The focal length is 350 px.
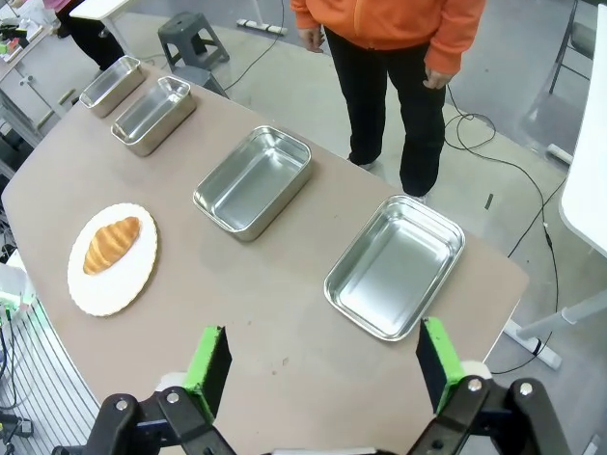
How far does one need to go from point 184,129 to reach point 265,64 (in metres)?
1.71

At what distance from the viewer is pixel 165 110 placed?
0.73 m

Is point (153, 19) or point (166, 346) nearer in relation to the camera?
point (166, 346)

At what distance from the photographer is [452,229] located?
1.482 ft

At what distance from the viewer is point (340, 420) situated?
1.340 feet

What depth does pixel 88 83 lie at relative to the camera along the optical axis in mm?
2548

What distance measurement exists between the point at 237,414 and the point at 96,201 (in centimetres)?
52.8

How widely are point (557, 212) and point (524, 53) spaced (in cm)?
122.7

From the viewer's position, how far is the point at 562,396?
99.1cm

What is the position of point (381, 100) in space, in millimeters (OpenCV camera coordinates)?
(283, -463, 1194)

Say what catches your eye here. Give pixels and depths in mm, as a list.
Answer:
- bread (110, 243): 556 mm

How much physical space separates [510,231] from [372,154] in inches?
28.35

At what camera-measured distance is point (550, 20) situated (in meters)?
1.89

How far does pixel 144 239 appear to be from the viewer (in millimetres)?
578

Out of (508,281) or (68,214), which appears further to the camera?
(68,214)

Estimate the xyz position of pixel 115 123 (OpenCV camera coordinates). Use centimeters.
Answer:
(-42.1, -23.4, 68.2)

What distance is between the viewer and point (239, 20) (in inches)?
95.85

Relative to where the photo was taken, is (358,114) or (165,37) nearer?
(358,114)
